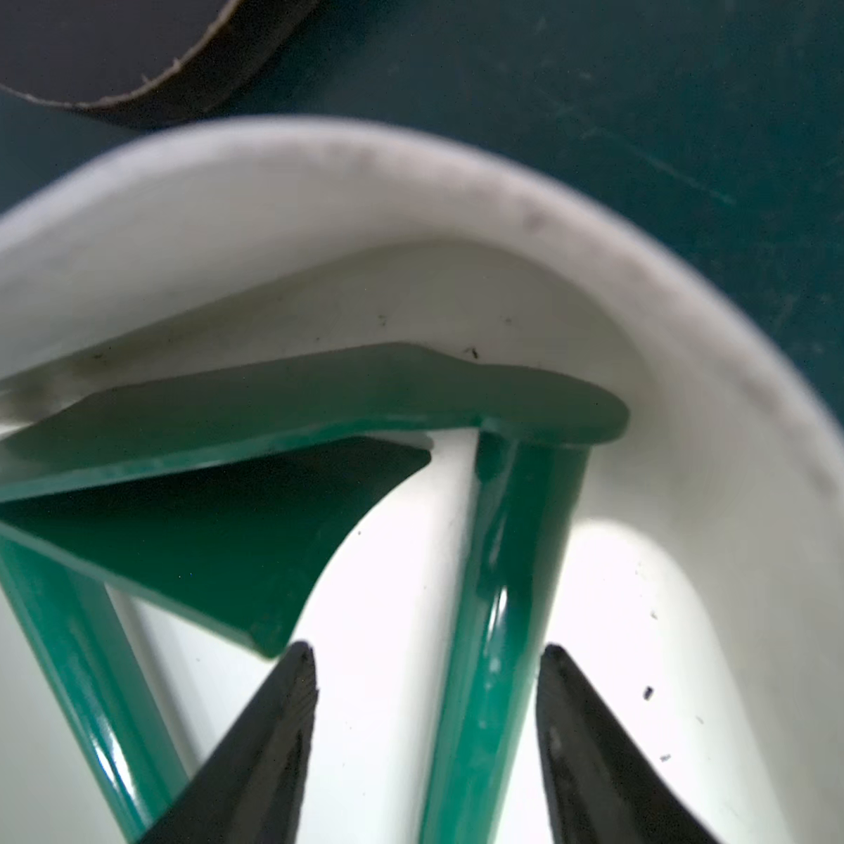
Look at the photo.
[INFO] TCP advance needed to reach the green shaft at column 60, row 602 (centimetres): 3.9
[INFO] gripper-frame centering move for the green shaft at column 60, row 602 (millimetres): 109 left / 25 down
